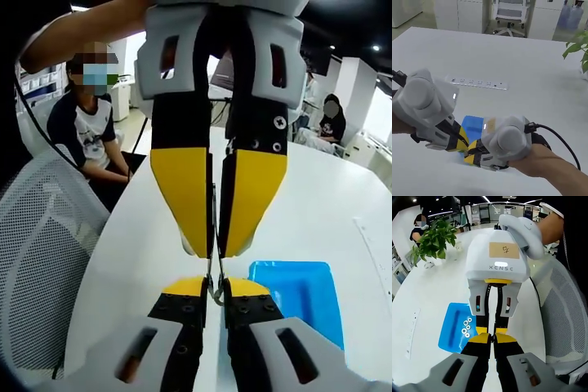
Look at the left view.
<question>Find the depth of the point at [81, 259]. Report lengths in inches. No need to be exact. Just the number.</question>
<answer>9</answer>
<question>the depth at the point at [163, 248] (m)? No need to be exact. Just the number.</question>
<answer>0.25</answer>
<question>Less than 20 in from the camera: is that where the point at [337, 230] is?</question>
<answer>yes</answer>
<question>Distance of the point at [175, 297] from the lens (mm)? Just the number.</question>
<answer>80</answer>
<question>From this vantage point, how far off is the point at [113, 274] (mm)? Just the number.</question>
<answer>208</answer>
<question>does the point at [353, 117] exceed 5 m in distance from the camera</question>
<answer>no</answer>
